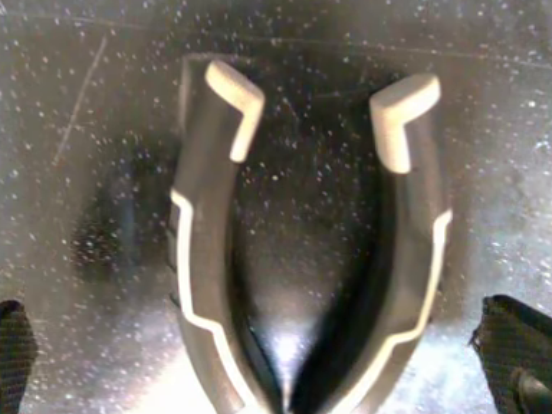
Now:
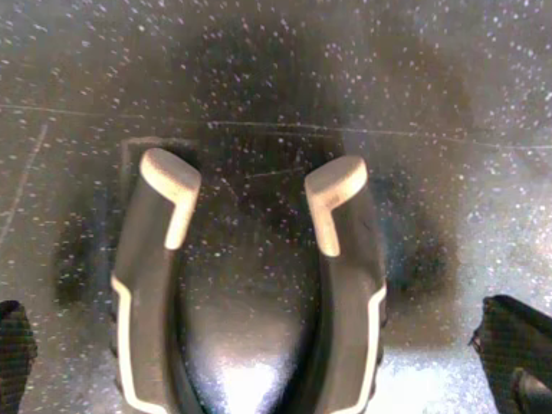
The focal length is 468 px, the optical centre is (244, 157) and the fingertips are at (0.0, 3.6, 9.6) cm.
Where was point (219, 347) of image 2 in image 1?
[271, 273]
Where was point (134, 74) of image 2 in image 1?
out of view
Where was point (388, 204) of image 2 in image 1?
[453, 131]
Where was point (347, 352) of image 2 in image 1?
[409, 274]
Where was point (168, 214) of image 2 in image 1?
[236, 124]
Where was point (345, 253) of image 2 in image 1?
[415, 169]
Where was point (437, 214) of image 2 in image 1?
[503, 143]
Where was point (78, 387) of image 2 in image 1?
[130, 309]
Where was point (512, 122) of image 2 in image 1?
out of view
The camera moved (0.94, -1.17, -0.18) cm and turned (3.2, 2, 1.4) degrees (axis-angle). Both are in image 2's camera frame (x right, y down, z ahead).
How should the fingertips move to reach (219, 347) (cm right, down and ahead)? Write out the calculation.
In image 1: (271, 273)
Lens distortion: small
Without the rotation = (271, 273) rotated by (-3.2, -2, -1.4) degrees = (258, 300)
Disparity in y = 300 - 347 = -47 px
Pixels from centre = 300 - 157 = 143 px
Depth = (focal length * move down - pixels from centre * move ahead) / disparity = (468 * (-1.17) - 143 * (-0.18)) / (-47) = (-547.56 - (-25.74)) / (-47) = -521.82 / (-47) = 11.1 cm
Right of the camera = (x - centre x) * depth / focal length = (219 - 244) * 11.1 / 468 = -0.6 cm
Down from the camera = (y - centre y) * depth / focal length = (347 - 157) * 11.1 / 468 = 4.5 cm
From the fingertips = (right, down, depth) - fingertips = (-0.6, 4.5, 11.1) - (0.0, 3.6, 9.6) = (-0.6, 0.9, 1.5) cm
Would closing now pinch that exact spot? maybe
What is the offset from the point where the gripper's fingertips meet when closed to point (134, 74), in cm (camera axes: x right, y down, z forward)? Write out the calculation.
In image 1: out of view, so can't triangulate
Depth by eye ~ 9.8 cm
Right of the camera = (x - centre x) * depth / focal length = (134 - 244) * 9.8 / 468 = -2.3 cm
Down from the camera = (y - centre y) * depth / focal length = (74 - 157) * 9.8 / 468 = -1.7 cm
From the fingertips = (right, down, depth) - fingertips = (-2.3, -1.7, 9.8) - (0.0, 3.6, 9.6) = (-2.3, -5.3, 0.2) cm
Would closing now pinch that exact spot? no
